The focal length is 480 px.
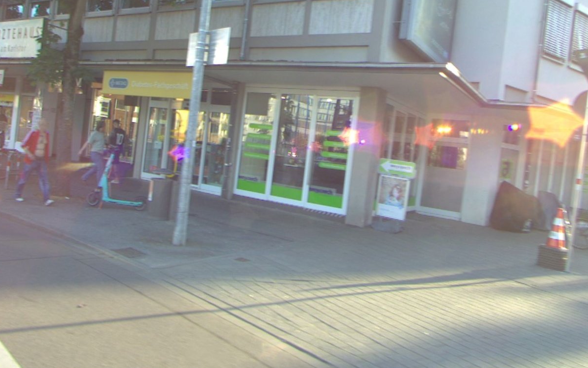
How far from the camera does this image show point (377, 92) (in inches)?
425

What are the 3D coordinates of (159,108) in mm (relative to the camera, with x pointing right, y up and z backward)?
(-4063, 2205, -14251)

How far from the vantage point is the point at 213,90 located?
1326 centimetres

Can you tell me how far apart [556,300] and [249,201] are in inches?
286

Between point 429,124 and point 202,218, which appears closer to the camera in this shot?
point 202,218

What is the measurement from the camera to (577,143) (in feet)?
56.5

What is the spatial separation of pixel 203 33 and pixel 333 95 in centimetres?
506

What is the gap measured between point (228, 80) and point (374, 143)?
4.13 meters

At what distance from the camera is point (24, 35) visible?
14835 millimetres

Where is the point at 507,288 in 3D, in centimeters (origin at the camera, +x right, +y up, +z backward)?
(311, -147, -754)

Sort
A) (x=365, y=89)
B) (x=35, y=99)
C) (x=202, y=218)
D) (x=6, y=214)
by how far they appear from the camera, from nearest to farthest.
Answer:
(x=6, y=214), (x=202, y=218), (x=365, y=89), (x=35, y=99)

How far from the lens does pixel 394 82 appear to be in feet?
32.8

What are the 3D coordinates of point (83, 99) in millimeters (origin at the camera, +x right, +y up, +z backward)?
(-7483, 2861, -16398)

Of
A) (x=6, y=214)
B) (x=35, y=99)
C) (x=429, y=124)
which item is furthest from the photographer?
(x=35, y=99)

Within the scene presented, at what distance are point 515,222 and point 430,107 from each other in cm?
372

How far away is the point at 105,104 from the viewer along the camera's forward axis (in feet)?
56.4

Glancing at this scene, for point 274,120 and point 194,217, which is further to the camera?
point 274,120

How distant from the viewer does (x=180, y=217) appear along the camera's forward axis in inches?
279

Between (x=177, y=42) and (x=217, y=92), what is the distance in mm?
2084

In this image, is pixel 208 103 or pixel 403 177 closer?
pixel 403 177

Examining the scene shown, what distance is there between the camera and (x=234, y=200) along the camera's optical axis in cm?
1273

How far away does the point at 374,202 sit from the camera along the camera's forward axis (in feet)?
37.4

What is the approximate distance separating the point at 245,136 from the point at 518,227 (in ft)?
25.1
